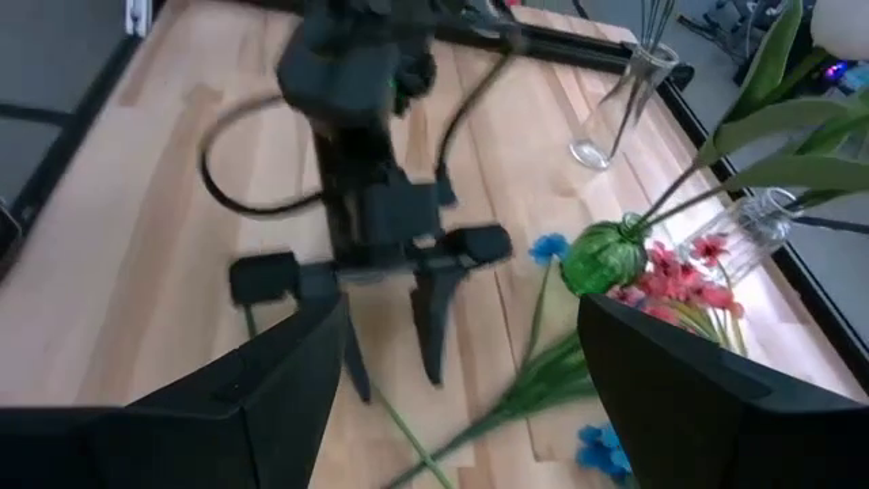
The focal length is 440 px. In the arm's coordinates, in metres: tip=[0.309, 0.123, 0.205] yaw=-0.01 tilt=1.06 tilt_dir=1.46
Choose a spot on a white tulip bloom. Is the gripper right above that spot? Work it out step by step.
White tulip bloom: pixel (834, 33)
Spot straight below the gripper: (381, 488)
Error right in the picture ≈ 0.129 m
Error up in the picture ≈ 0.106 m
Picture right, in the arm's axes = (cos(yaw), sin(yaw)) = (cos(-0.01), sin(-0.01)) = (1.000, -0.010)
Picture up, in the arm's axes = (-sin(yaw), cos(yaw)) = (0.010, 1.000)
Move = error right × picture right + error up × picture up = 0.129 × (1.000, -0.010) + 0.106 × (0.010, 1.000) = (0.130, 0.105) m
Goal = tip + move = (0.309, 0.123) + (0.130, 0.105) = (0.439, 0.228) m
Length of the move = √(0.130² + 0.105²) = 0.167 m
Lined up (within 0.02 m)? 0.167 ≥ 0.02, so no
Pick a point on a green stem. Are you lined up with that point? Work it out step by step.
Green stem: pixel (429, 463)
Spot straight below the gripper: (381, 488)
Error right in the picture ≈ 0.030 m
Error up in the picture ≈ 0.016 m
Picture right, in the arm's axes = (cos(yaw), sin(yaw)) = (cos(-0.01), sin(-0.01)) = (1.000, -0.010)
Picture up, in the arm's axes = (-sin(yaw), cos(yaw)) = (0.010, 1.000)
Move = error right × picture right + error up × picture up = 0.030 × (1.000, -0.010) + 0.016 × (0.010, 1.000) = (0.030, 0.016) m
Goal = tip + move = (0.309, 0.123) + (0.030, 0.016) = (0.339, 0.139) m
Length of the move = √(0.030² + 0.016²) = 0.034 m
Lined up (within 0.02 m)? 0.034 ≥ 0.02, so no
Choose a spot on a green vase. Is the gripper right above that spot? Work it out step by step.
Green vase: pixel (604, 260)
Spot straight below the gripper: (381, 488)
Error right in the picture ≈ 0.172 m
Error up in the picture ≈ 0.174 m
Picture right, in the arm's axes = (cos(yaw), sin(yaw)) = (cos(-0.01), sin(-0.01)) = (1.000, -0.010)
Picture up, in the arm's axes = (-sin(yaw), cos(yaw)) = (0.010, 1.000)
Move = error right × picture right + error up × picture up = 0.172 × (1.000, -0.010) + 0.174 × (0.010, 1.000) = (0.174, 0.172) m
Goal = tip + move = (0.309, 0.123) + (0.174, 0.172) = (0.483, 0.295) m
Length of the move = √(0.174² + 0.172²) = 0.245 m
Lined up (within 0.02 m)? 0.245 ≥ 0.02, so no
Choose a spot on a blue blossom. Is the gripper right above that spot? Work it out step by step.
Blue blossom: pixel (550, 246)
Spot straight below the gripper: (381, 488)
Error right in the picture ≈ 0.134 m
Error up in the picture ≈ 0.196 m
Picture right, in the arm's axes = (cos(yaw), sin(yaw)) = (cos(-0.01), sin(-0.01)) = (1.000, -0.010)
Picture up, in the arm's axes = (-sin(yaw), cos(yaw)) = (0.010, 1.000)
Move = error right × picture right + error up × picture up = 0.134 × (1.000, -0.010) + 0.196 × (0.010, 1.000) = (0.136, 0.195) m
Goal = tip + move = (0.309, 0.123) + (0.136, 0.195) = (0.445, 0.318) m
Length of the move = √(0.136² + 0.195²) = 0.238 m
Lined up (within 0.02 m)? 0.238 ≥ 0.02, so no
